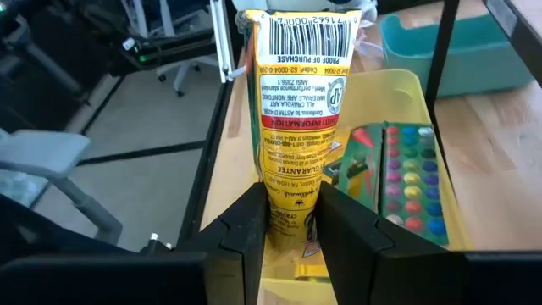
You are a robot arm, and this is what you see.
depth of the point at (176, 196): 132 centimetres
distance from the point at (505, 207) to the point at (253, 191): 21 centimetres
the point at (412, 185) or the point at (139, 230) in front: the point at (412, 185)
